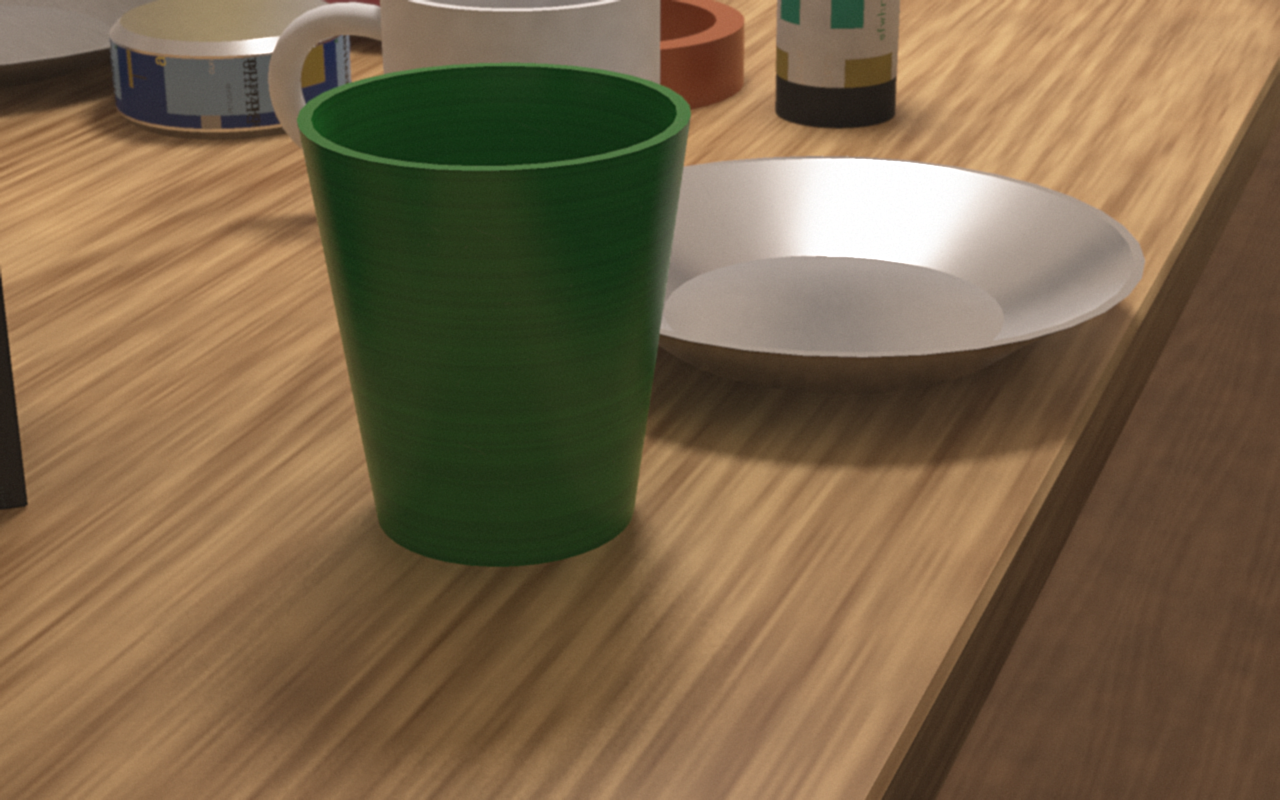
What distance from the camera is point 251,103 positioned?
2.666ft

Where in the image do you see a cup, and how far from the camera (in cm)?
[499,295], 48.0 cm

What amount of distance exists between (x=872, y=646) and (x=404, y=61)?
0.287 m

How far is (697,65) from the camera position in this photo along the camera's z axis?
0.848 metres

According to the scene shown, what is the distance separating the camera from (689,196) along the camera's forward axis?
0.699 metres

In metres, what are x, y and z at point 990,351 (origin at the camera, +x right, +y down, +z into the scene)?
(0.087, -0.012, 0.581)

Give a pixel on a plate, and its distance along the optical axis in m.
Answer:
(878, 271), 0.679 m

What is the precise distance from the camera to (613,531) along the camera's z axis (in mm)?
525

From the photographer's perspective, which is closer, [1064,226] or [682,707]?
[682,707]

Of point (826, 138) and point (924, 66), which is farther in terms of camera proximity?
point (924, 66)

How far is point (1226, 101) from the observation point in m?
0.861

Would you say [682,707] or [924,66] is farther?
[924,66]

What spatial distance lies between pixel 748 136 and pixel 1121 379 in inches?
8.85

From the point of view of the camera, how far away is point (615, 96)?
533 mm

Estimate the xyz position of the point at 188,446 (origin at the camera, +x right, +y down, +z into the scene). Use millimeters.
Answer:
(-111, 11, 575)

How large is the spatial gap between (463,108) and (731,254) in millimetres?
163

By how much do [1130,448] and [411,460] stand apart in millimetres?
1954

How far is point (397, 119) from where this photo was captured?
1.755ft

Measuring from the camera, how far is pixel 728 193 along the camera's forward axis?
70.4 cm
